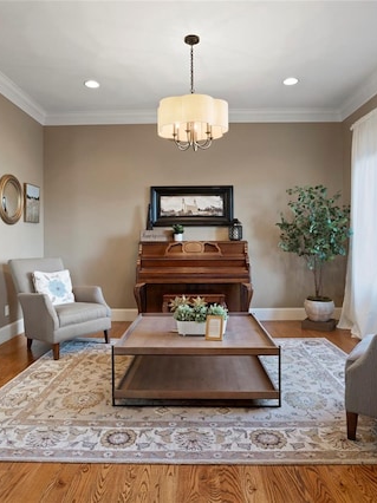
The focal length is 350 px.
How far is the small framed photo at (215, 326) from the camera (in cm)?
238.3
